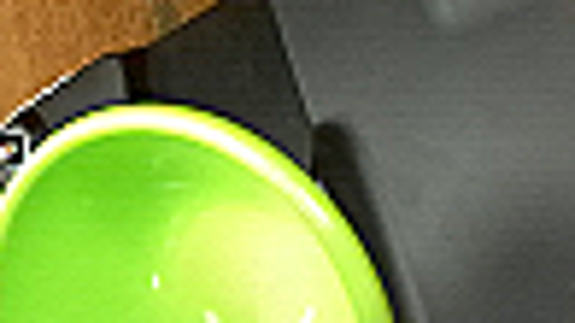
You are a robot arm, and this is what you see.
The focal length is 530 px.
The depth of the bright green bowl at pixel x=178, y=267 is 16.1cm.
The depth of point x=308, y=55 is 46.9cm.
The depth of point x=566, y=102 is 37.9cm.
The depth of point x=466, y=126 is 40.8cm.
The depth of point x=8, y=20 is 104.8cm.
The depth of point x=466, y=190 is 40.2cm.
